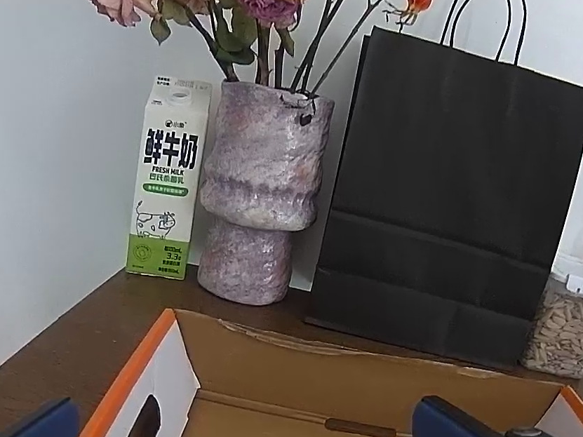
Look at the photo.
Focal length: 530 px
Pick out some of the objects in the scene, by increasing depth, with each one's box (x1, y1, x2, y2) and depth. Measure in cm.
- stone flower vase: [198, 82, 333, 305]; 53.6 cm
- milk carton: [126, 76, 212, 279]; 58.2 cm

